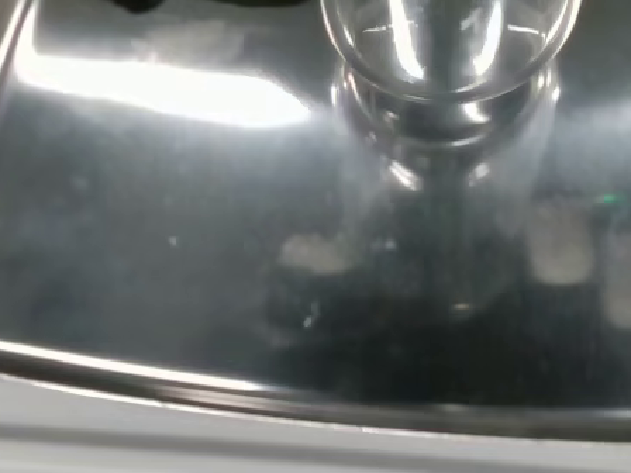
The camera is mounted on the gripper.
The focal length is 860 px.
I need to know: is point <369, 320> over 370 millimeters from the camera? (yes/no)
no
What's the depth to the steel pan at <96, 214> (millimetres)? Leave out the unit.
174
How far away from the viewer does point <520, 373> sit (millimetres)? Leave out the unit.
148
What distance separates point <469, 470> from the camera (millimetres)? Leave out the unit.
157
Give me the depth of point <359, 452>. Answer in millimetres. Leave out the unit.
162
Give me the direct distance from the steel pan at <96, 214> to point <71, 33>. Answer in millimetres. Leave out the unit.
48
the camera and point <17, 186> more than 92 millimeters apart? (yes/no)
yes
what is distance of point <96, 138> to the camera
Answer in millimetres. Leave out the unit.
183
